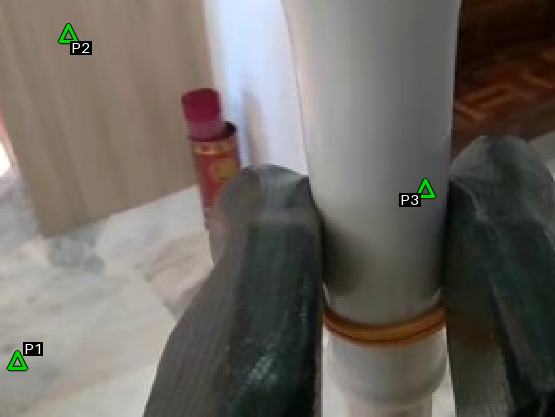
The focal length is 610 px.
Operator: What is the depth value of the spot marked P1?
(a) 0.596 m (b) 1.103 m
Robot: b
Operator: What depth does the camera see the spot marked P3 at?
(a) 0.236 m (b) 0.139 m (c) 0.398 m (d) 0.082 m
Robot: d
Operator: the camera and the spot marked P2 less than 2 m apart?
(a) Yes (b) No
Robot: a
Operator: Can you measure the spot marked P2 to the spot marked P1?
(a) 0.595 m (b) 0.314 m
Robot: a
